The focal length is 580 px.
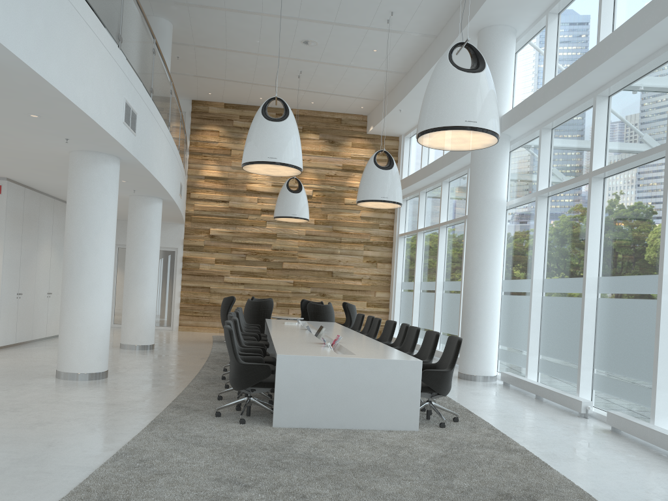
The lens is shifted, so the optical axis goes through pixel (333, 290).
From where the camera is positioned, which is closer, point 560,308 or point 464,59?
point 560,308

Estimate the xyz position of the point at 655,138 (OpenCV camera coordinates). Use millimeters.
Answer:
(3702, -1751, 6666)

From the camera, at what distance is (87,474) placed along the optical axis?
4104 millimetres

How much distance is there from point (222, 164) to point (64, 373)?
1024 cm

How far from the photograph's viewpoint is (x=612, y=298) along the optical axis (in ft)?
24.1

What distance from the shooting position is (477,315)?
9.97 meters

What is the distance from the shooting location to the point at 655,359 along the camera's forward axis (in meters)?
6.17

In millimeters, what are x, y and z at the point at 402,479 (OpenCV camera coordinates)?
(517, 1429, 4385)

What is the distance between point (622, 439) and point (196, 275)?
42.4 ft

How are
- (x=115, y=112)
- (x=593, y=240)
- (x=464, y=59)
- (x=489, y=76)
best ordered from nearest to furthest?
(x=489, y=76), (x=115, y=112), (x=593, y=240), (x=464, y=59)

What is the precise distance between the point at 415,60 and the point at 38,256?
9.16 meters

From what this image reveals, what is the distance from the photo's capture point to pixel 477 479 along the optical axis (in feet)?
14.7

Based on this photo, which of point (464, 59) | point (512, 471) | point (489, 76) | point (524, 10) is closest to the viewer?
point (512, 471)

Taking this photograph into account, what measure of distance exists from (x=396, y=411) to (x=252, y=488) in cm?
230

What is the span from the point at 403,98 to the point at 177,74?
228 inches

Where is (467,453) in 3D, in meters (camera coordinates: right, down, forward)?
(1.21, 1.47, 5.23)

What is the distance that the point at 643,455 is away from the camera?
555cm

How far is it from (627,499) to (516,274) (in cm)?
639

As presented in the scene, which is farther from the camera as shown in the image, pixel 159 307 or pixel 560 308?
pixel 159 307

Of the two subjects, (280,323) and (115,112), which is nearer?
(115,112)

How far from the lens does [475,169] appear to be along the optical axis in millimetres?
10099

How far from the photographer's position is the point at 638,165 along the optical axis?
6.93 meters

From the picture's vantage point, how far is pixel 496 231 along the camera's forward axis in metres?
9.96
